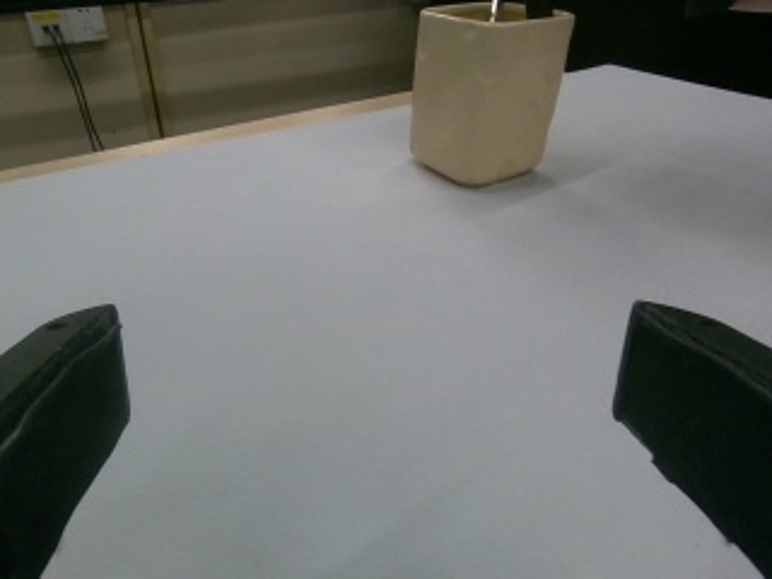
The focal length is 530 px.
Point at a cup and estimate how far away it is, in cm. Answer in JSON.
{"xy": [486, 63], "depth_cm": 32.2}
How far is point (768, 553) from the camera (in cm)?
6.6
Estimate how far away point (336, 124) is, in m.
0.49
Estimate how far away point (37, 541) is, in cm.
6.8
